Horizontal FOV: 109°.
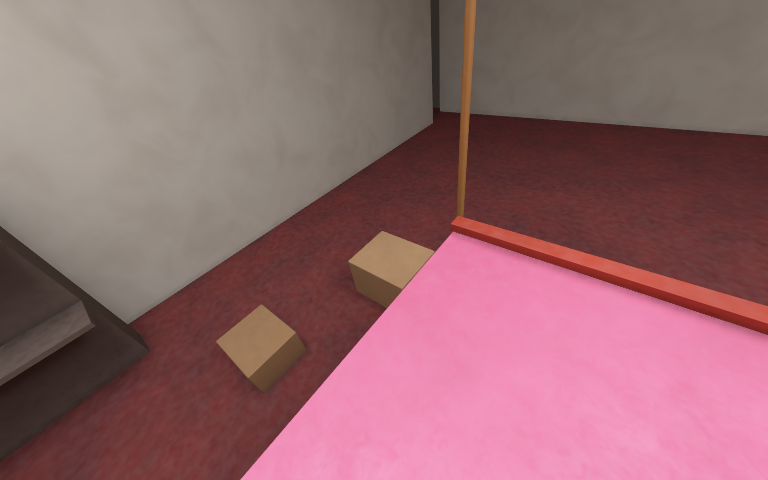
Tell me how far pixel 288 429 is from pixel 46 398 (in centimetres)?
180.7

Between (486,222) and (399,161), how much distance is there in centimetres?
153.0

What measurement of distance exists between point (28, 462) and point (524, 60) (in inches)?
212.76

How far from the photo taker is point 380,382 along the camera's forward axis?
67.7cm

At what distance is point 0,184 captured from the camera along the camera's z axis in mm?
1368

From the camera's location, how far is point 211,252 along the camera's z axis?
227.6 centimetres

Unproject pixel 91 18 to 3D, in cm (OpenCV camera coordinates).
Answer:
(-150.3, -113.8, 142.3)

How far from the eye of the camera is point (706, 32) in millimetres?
2594

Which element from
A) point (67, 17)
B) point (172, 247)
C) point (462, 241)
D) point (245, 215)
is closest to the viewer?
point (462, 241)

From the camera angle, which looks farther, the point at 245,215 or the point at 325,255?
the point at 245,215

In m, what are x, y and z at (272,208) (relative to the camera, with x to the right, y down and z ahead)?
(-1.041, -0.294, 2.586)

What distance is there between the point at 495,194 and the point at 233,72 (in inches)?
92.15

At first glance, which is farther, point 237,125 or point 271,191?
point 271,191

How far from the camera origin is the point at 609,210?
220.7cm

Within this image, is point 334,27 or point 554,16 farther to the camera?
point 554,16

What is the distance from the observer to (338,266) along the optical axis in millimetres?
2139

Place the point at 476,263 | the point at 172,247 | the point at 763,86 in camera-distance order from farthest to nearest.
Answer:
the point at 763,86
the point at 172,247
the point at 476,263

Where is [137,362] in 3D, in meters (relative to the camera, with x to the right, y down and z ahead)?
(-1.537, 0.764, 1.727)

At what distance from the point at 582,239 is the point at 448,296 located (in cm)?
171.2

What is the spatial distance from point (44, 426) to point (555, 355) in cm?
248.3

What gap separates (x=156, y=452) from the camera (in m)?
1.330

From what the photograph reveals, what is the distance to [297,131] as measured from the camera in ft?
8.318

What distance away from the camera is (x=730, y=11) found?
2454mm
